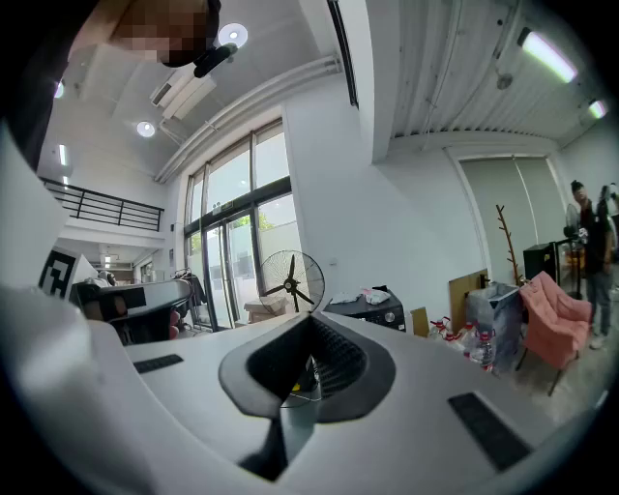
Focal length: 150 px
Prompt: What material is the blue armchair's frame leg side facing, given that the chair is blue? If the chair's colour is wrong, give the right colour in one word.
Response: Pink

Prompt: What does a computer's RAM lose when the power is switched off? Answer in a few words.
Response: The data stored in it

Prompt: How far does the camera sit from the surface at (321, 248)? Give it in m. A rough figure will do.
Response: 2.2

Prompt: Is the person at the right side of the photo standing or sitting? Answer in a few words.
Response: Standing up

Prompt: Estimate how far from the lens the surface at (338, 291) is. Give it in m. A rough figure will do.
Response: 2.1

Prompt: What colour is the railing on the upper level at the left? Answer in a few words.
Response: Black

